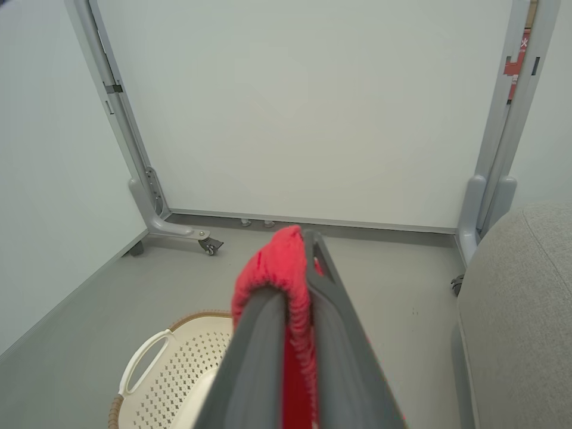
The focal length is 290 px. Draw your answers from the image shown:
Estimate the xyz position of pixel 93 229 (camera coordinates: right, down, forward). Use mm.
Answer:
(-498, 38, 751)

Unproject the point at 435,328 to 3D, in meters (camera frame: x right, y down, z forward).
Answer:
(0.321, 0.244, 0.619)

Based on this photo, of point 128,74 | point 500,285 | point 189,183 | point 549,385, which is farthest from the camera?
point 189,183

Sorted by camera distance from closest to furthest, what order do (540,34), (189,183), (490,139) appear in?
(540,34) < (490,139) < (189,183)

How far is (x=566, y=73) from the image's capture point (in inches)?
21.69

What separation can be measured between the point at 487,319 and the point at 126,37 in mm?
996

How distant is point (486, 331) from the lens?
14.77 inches

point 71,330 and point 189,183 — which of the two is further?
point 189,183

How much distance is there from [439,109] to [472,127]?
0.087m

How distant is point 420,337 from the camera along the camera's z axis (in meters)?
0.606

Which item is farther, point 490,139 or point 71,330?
point 71,330

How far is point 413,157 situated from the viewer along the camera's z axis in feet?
2.368

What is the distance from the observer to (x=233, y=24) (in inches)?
26.60

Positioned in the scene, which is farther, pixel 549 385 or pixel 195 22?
pixel 195 22

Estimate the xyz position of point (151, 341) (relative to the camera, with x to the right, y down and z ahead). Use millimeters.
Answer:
(-217, 205, 469)

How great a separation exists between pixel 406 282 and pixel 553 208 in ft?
1.314

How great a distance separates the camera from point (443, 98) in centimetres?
63.9

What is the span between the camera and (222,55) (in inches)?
28.33

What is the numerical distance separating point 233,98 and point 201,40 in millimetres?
154

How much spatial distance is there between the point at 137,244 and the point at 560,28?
3.883 ft

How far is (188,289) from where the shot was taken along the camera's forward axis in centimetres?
80.6

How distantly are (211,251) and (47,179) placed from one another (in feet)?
1.457

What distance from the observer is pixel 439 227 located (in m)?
0.799
